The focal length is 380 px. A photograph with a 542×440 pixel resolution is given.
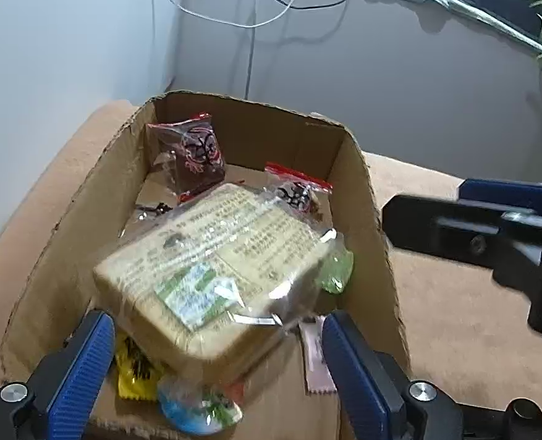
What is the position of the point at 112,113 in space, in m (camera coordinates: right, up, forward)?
(-0.163, 0.112, 0.361)

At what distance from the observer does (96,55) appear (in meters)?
0.336

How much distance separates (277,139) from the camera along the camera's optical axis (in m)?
0.315

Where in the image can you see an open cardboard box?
(374, 203)

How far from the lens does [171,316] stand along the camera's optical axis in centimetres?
14.3

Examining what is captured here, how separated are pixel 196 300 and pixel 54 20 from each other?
0.251 m

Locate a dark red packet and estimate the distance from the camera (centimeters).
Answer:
(189, 150), 26.5 centimeters

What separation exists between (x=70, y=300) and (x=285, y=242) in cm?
11.3

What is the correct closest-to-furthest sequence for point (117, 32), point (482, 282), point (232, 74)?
point (482, 282) < point (117, 32) < point (232, 74)

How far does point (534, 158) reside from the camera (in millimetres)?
826

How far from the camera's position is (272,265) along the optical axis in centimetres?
17.4

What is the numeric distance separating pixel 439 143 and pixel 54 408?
2.982 ft

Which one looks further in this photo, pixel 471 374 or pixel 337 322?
pixel 471 374

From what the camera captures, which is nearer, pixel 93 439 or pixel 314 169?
pixel 93 439

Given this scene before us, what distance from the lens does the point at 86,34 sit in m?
0.300

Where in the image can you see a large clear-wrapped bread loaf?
(220, 264)

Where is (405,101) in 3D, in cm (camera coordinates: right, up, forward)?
(29.8, 25.3, 76.7)

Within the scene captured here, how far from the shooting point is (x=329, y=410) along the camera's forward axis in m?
0.180

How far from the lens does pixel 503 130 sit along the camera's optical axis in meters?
0.786

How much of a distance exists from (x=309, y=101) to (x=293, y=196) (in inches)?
22.43
